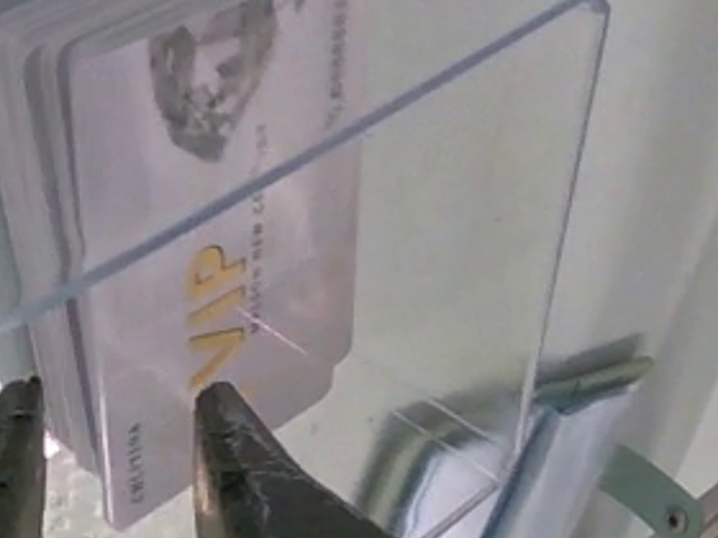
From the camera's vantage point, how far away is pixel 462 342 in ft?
1.054

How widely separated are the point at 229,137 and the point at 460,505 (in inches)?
8.69

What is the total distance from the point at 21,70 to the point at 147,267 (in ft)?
0.114

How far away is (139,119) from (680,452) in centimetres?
45.1

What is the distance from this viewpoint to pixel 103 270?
15.4 centimetres

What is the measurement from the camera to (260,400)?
19.7 cm

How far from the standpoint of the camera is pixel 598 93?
31.5cm

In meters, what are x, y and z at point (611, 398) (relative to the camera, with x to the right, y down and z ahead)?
(0.085, 0.045, 0.413)

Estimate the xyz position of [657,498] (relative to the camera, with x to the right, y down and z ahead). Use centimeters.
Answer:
(11.3, 9.0, 46.2)

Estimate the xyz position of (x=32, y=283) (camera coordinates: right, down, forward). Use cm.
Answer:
(-5.1, 0.2, 16.6)

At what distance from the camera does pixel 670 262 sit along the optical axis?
419 mm

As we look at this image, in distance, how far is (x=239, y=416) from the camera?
12.8 centimetres

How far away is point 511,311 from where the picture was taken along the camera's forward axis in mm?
336

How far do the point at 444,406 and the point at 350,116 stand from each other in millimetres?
164

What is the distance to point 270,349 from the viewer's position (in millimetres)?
194

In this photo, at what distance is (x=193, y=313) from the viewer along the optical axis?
17.3cm
